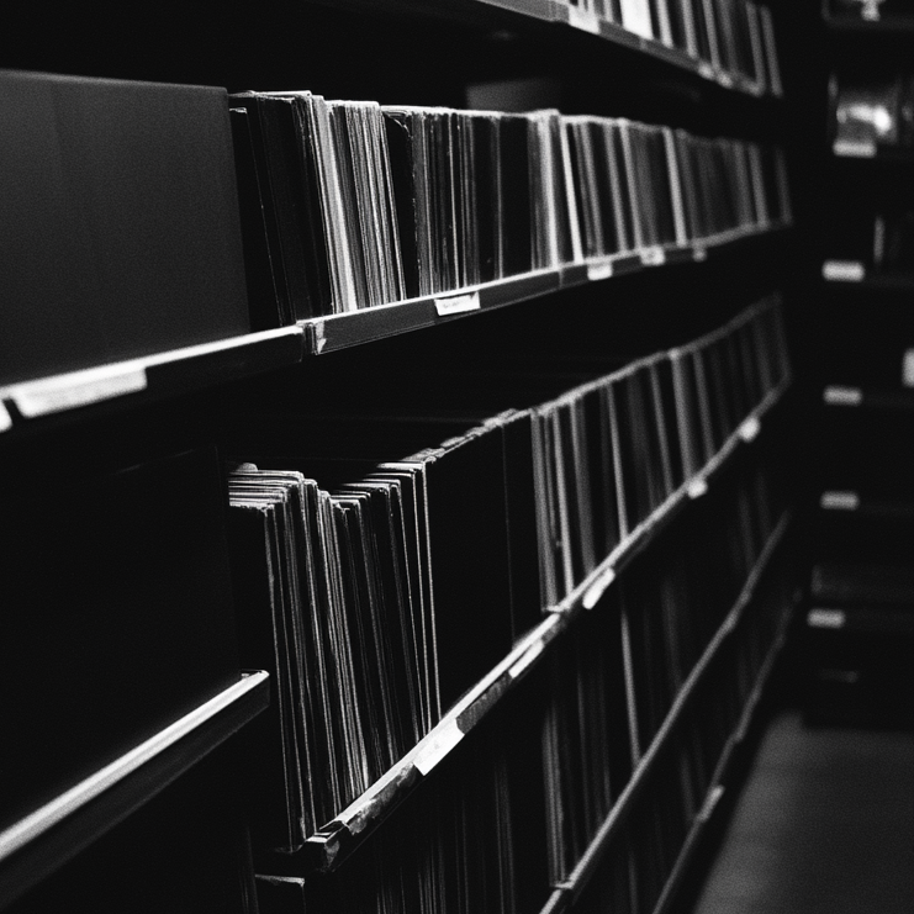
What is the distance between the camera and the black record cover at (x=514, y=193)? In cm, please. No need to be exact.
Looks like 480 cm.
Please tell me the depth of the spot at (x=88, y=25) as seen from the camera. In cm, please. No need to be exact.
411 cm.
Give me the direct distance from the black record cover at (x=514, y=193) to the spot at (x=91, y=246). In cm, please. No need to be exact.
The distance is about 178 cm.
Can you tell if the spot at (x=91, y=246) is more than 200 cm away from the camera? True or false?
true
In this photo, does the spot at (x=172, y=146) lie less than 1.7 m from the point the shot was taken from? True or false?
false
